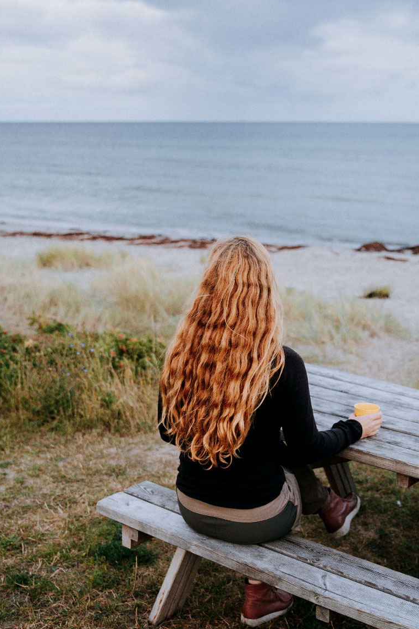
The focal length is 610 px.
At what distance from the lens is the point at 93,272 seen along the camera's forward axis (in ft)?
38.5

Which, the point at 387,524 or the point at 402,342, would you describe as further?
the point at 402,342

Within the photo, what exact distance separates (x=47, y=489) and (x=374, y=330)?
17.0 ft

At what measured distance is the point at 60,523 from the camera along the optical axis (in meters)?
3.64

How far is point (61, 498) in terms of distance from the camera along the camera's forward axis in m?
3.95

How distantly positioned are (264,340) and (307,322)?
582cm

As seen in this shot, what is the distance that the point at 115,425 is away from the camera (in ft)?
16.4

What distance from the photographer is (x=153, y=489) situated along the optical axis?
2992mm

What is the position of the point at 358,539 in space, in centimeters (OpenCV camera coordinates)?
(89, 134, 352)

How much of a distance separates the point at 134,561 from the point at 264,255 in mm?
1919

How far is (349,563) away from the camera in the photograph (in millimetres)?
2383

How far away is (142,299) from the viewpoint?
8.59 meters

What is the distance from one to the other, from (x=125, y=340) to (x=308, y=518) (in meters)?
2.81

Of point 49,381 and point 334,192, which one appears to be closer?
point 49,381

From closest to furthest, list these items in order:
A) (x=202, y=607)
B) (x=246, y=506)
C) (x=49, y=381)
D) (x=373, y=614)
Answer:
(x=373, y=614)
(x=246, y=506)
(x=202, y=607)
(x=49, y=381)

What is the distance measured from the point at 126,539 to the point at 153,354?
310cm

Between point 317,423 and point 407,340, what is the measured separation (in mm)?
5338

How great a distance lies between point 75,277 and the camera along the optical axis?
37.1 ft

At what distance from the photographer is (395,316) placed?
9063mm

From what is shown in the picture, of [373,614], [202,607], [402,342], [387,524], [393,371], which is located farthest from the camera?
[402,342]

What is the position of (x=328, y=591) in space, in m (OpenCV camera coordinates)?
(0.44, 1.02, 2.18)

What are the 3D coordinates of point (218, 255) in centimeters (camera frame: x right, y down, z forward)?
(3, -22, 234)

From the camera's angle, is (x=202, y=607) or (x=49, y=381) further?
(x=49, y=381)
